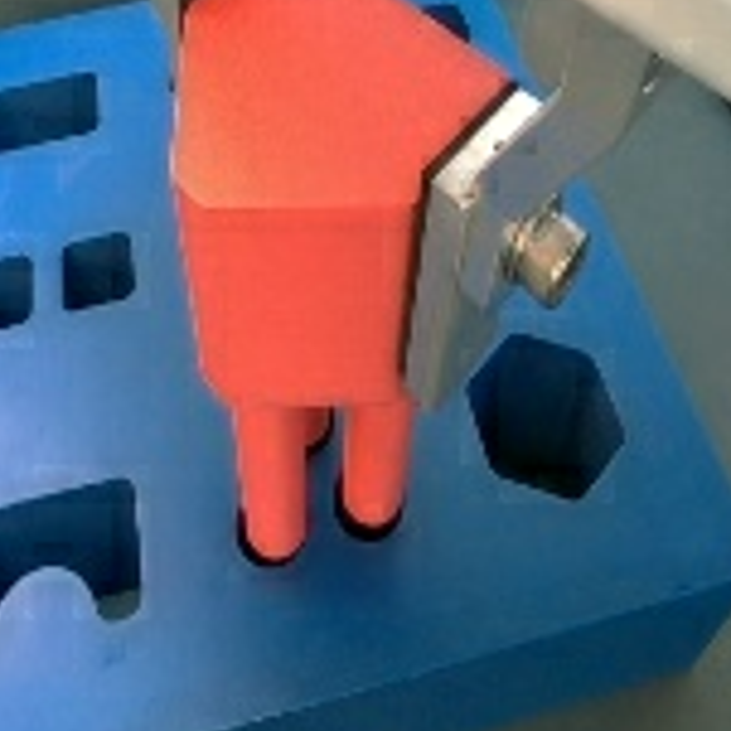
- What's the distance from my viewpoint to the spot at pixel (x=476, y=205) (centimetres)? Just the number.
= 10.7
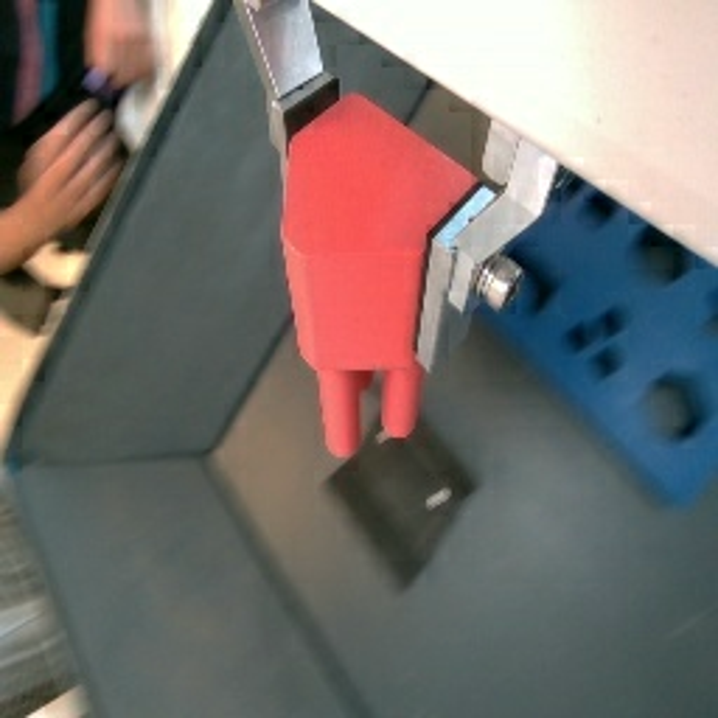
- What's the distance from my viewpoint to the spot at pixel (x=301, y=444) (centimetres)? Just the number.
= 54.0
